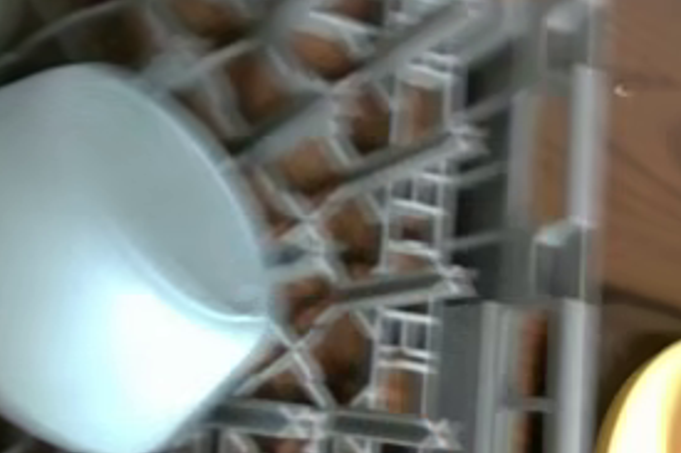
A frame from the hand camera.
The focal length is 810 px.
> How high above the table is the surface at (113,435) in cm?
About 9.7 centimeters.
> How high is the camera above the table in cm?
About 32.8 centimeters.
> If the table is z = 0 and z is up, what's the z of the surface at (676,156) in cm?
About 0.0 centimeters.
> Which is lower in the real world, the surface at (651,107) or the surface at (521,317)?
The surface at (651,107).
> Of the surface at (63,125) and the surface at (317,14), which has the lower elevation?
The surface at (317,14).
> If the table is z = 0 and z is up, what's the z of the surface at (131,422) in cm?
About 9.7 centimeters.
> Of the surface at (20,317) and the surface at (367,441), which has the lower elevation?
The surface at (367,441).
